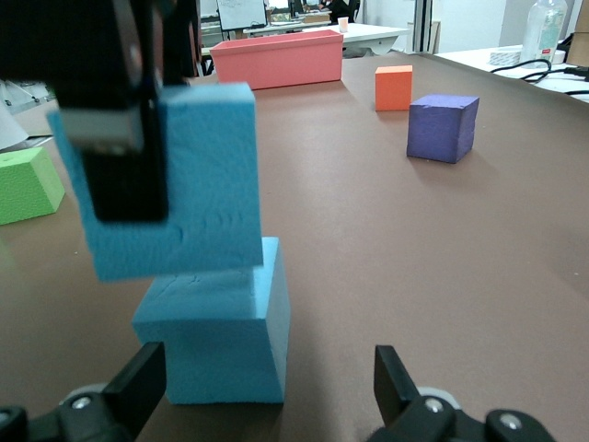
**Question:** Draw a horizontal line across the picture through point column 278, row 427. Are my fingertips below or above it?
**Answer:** above

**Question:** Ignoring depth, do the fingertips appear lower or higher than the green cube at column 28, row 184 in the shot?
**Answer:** lower

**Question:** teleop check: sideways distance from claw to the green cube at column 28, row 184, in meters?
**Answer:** 0.271 meters to the left

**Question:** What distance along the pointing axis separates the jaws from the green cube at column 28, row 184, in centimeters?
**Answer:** about 22.2 centimeters

